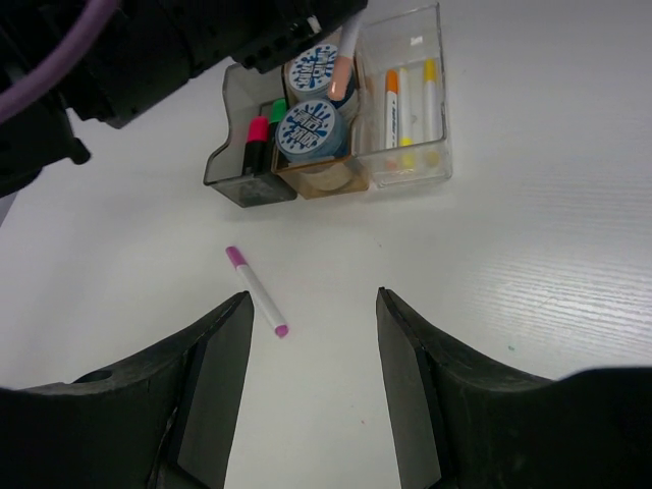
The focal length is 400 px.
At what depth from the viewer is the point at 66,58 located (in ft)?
0.56

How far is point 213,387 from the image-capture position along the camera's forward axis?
0.315 feet

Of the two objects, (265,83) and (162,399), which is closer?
(162,399)

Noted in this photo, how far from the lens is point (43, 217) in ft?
2.06

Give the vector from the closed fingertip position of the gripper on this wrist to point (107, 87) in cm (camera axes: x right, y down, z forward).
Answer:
(-9.9, -9.5, 3.9)

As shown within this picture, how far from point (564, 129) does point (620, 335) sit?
178mm

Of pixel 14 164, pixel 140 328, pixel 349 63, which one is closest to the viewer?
pixel 14 164

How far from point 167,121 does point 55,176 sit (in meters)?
0.24

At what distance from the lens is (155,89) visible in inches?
8.09

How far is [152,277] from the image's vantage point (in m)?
0.48

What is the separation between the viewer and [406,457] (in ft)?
0.30

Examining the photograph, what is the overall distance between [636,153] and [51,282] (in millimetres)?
691

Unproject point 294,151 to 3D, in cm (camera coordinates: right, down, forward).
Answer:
(-3.0, -8.7, 36.6)

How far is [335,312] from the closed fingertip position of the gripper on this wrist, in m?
0.23

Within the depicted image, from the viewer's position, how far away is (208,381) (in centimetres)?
9.2

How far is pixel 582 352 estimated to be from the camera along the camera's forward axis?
28.4 centimetres

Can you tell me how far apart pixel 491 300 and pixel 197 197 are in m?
0.36

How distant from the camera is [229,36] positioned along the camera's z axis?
223 millimetres

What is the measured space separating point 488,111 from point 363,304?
8.66 inches

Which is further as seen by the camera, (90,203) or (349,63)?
(90,203)

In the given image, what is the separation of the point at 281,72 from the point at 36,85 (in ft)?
0.97

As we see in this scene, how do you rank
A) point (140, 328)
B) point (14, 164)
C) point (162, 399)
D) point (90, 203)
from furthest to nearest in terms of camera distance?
point (90, 203) > point (140, 328) > point (14, 164) > point (162, 399)

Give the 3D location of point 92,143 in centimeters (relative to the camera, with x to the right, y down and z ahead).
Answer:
(-38.5, -17.1, 65.1)

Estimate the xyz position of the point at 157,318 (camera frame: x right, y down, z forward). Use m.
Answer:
(-0.194, 0.081, 0.456)

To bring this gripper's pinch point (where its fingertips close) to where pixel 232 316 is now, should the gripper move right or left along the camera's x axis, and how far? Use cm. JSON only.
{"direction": "left", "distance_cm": 2.2}

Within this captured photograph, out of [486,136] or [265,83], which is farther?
[265,83]

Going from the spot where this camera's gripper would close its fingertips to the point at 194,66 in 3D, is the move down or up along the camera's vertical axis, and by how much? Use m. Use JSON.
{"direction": "up", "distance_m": 0.117}
